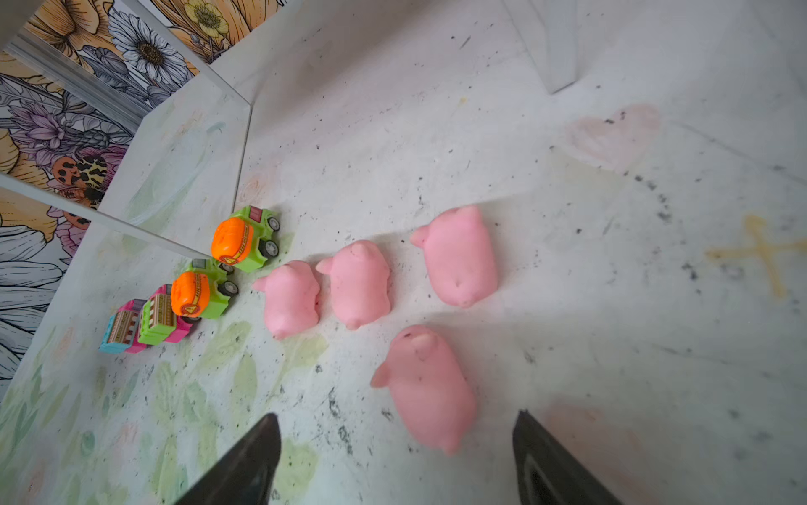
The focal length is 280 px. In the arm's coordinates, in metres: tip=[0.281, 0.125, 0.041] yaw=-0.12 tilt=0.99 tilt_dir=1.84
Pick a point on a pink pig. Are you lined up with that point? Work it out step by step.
Pink pig: at (421, 374)
Spot straight below the gripper: (414, 425)
Error right in the picture ≈ 0.005 m
Error up in the picture ≈ 0.017 m
Picture right, in the arm's axes = (cos(yaw), sin(yaw)) = (cos(-0.12), sin(-0.12)) = (0.993, -0.120)
Picture up, in the arm's axes = (-sin(yaw), cos(yaw)) = (0.120, 0.993)
Move = error right × picture right + error up × picture up = 0.005 × (0.993, -0.120) + 0.017 × (0.120, 0.993) = (0.007, 0.016) m
Target = tip + move = (0.281, 0.125) + (0.007, 0.016) = (0.288, 0.141) m
Distance to move = √(0.007² + 0.016²) = 0.017 m
Lined up (within 0.02 m)? 0.017 < 0.02, so yes
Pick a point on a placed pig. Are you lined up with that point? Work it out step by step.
Placed pig: at (357, 269)
Spot straight below the gripper: (414, 425)
Error right in the picture ≈ -0.028 m
Error up in the picture ≈ 0.065 m
Picture right, in the arm's axes = (cos(yaw), sin(yaw)) = (cos(-0.12), sin(-0.12)) = (0.993, -0.120)
Picture up, in the arm's axes = (-sin(yaw), cos(yaw)) = (0.120, 0.993)
Move = error right × picture right + error up × picture up = -0.028 × (0.993, -0.120) + 0.065 × (0.120, 0.993) = (-0.020, 0.068) m
Target = tip + move = (0.281, 0.125) + (-0.020, 0.068) = (0.261, 0.193) m
Distance to move = √((-0.020)² + 0.068²) = 0.071 m
Lined up (within 0.02 m)? 0.071 ≥ 0.02, so no
